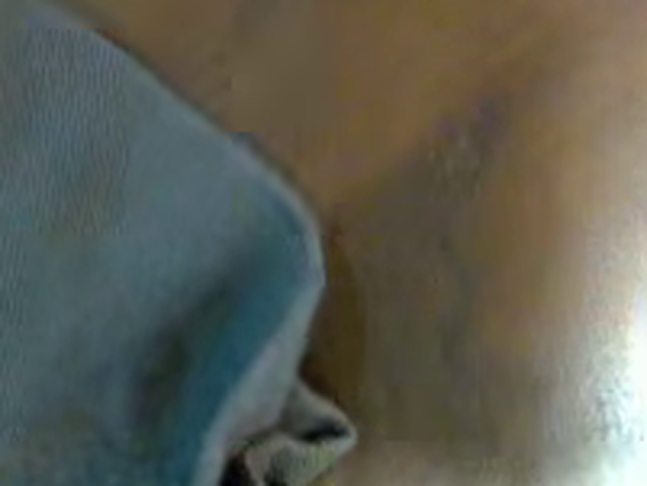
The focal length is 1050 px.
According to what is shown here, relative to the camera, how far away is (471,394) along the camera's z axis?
0.096 meters

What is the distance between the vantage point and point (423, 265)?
9.3 cm

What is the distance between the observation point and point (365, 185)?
0.091m

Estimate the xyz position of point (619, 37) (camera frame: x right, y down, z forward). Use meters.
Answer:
(0.023, -0.017, 0.085)

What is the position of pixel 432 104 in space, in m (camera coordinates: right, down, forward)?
(0.009, -0.012, 0.088)

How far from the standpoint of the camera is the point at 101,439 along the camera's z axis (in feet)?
0.322

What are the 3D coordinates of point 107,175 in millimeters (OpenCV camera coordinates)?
(-19, -6, 91)

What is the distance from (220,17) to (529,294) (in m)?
0.036

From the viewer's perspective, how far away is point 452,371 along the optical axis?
0.096 m

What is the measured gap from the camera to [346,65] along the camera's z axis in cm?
8.7

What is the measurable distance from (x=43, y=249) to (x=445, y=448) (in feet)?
0.135

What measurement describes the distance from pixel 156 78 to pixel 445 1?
0.082 ft

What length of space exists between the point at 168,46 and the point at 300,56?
0.45 inches

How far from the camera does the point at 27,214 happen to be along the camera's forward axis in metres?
0.093

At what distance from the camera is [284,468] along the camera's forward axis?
97 millimetres

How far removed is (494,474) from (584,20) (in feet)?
0.137

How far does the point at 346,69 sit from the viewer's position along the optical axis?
3.44 inches
